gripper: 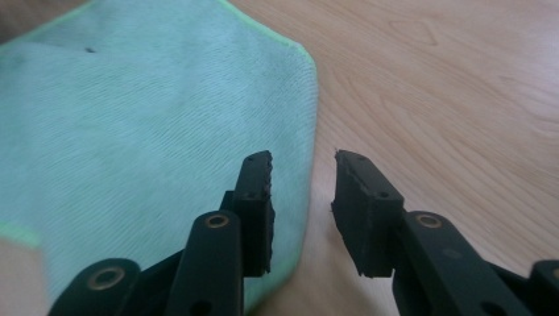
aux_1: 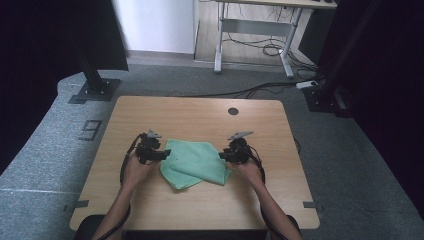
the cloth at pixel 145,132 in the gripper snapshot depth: 0.159 m
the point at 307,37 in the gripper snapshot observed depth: 0.180 m
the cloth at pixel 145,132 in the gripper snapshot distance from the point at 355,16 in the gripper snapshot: 0.147 m
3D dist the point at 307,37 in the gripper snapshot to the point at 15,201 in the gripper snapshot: 0.184 m
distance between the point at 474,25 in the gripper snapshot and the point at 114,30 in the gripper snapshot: 0.235 m
